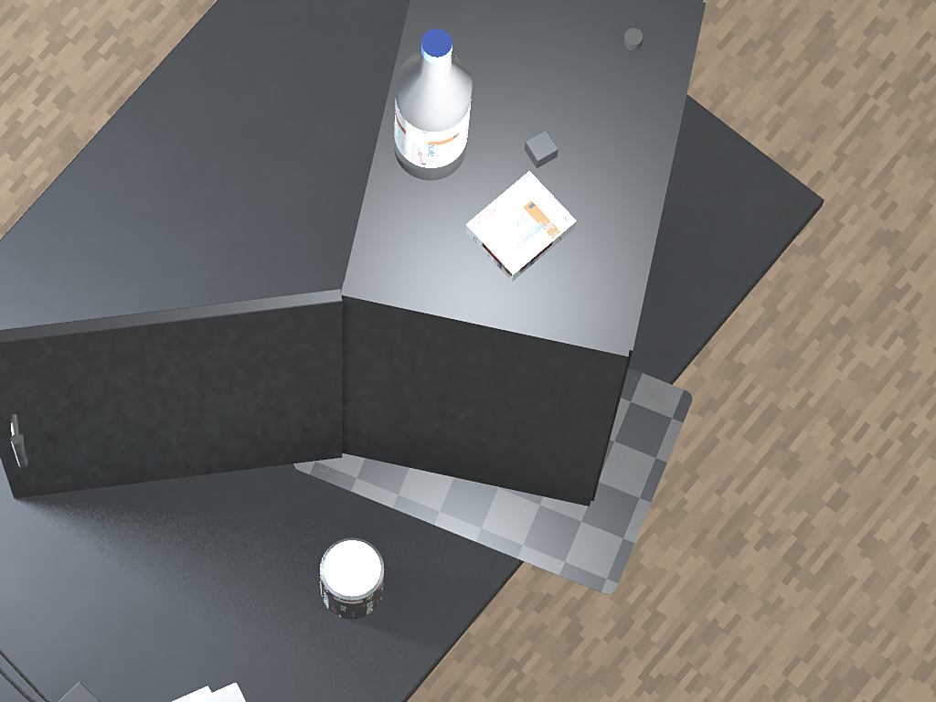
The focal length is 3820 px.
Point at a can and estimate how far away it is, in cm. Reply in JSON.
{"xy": [352, 578], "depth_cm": 440.9}
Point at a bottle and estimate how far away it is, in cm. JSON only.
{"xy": [432, 109], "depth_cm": 379.9}
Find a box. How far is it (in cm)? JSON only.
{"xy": [520, 226], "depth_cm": 395.2}
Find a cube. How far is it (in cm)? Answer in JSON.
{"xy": [541, 149], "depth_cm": 397.7}
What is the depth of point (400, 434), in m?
4.42
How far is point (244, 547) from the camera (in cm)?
452.8
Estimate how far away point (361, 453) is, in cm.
454.6
